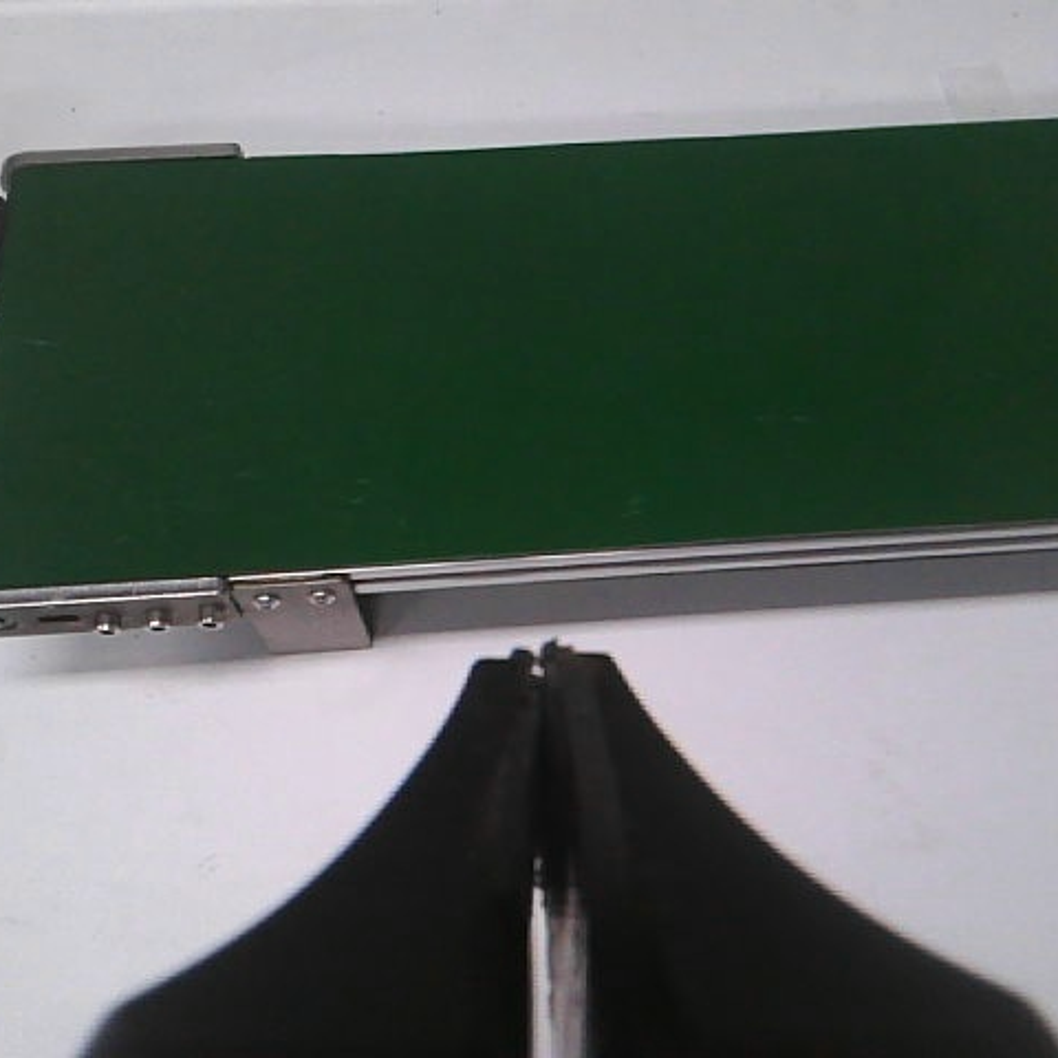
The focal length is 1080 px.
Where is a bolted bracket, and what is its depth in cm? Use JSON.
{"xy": [300, 616], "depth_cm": 33.1}
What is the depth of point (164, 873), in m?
0.338
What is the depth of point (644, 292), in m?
0.349
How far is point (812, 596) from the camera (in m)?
0.381
